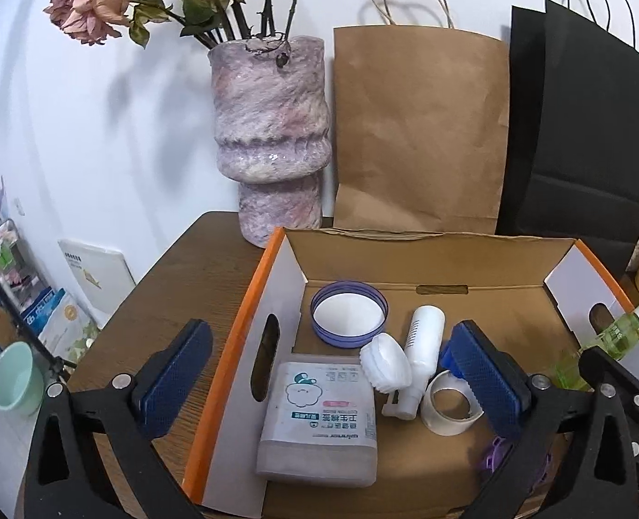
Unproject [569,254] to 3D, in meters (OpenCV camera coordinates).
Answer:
(0.274, 0.001, 0.220)

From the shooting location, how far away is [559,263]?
0.23 metres

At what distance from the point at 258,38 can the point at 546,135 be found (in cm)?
28.6

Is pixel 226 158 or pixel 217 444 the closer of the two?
pixel 217 444

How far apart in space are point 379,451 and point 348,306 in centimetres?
13.2

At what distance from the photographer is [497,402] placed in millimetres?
64

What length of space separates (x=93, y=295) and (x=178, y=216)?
0.68 metres

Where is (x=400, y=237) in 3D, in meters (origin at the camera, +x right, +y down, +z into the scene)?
(0.071, -0.019, 0.239)

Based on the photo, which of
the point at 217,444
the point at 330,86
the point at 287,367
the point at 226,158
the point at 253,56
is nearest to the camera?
the point at 217,444

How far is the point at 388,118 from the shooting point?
0.882ft

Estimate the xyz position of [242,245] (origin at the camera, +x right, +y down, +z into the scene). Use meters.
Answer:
(-0.097, -0.017, 0.349)

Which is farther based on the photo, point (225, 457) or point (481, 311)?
point (481, 311)

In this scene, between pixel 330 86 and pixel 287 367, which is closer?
pixel 287 367

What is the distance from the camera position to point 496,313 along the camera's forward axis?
0.24 metres

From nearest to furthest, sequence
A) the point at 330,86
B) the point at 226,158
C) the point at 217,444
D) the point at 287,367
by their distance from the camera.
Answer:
the point at 217,444, the point at 287,367, the point at 226,158, the point at 330,86

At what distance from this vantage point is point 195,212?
1.523ft

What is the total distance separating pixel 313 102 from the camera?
243 millimetres

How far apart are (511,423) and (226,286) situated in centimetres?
27.9

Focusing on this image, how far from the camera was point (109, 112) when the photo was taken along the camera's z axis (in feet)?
1.21

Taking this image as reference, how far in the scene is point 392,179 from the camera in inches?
11.90

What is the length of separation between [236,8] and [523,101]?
303mm

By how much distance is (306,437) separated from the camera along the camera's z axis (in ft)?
0.42

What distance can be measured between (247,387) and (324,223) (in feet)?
0.87
